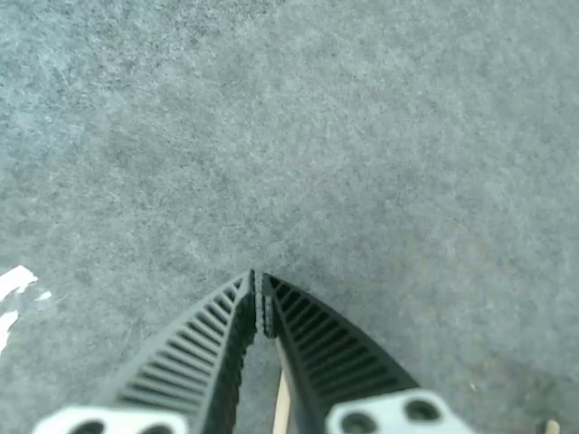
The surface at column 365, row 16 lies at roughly 202 millimeters from the camera.
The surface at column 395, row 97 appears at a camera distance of 203 millimeters.
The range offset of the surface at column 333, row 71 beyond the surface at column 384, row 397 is 116 millimeters.
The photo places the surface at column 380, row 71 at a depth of 202 millimeters.
